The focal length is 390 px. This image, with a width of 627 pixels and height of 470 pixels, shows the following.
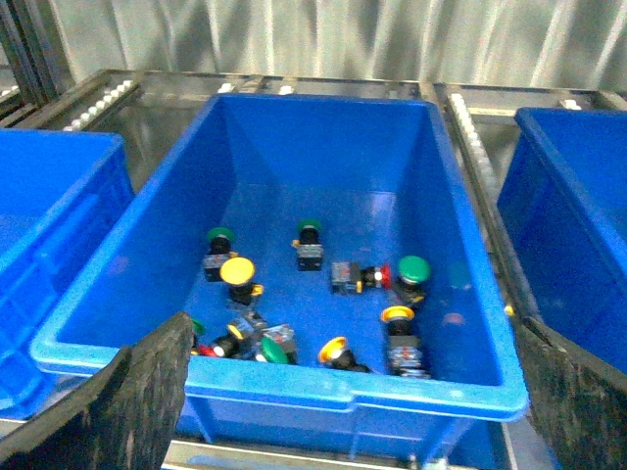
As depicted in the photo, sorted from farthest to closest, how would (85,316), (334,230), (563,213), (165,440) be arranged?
1. (334,230)
2. (563,213)
3. (85,316)
4. (165,440)

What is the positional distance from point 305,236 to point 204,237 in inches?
5.93

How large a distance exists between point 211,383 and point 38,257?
0.833ft

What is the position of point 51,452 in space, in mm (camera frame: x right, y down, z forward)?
(-39, 32, 58)

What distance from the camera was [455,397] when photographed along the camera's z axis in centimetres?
25.2

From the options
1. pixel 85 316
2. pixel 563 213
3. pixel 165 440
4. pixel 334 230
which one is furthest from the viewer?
pixel 334 230

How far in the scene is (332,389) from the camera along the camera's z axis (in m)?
0.256

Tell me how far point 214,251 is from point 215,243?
1.3 centimetres

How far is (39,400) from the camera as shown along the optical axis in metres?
0.396

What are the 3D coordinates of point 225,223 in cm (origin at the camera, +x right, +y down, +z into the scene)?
(-14.6, -2.8, 65.0)

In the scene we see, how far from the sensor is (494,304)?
31.2 centimetres

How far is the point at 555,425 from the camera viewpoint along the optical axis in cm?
8.5

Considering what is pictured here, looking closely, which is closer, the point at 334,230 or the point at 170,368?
the point at 170,368

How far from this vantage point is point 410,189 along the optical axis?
0.648m

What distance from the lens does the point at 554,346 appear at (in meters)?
0.085

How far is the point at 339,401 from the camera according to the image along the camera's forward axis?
0.825ft

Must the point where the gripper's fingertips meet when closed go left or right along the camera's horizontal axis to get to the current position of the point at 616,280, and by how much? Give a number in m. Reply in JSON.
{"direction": "right", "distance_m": 0.269}

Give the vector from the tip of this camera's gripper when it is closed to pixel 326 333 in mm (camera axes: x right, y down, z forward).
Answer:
(7, 95, 388)

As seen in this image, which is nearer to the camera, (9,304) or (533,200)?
(9,304)

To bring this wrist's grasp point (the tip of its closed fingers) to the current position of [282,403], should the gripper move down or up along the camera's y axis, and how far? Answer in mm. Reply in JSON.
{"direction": "down", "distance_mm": 88}

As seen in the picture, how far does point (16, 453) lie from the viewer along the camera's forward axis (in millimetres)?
57

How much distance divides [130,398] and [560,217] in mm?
523

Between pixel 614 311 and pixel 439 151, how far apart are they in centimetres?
26.9

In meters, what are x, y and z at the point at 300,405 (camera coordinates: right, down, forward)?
(-0.009, 0.110, 0.260)

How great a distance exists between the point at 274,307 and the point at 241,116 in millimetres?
343

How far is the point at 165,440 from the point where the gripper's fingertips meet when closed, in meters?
0.051
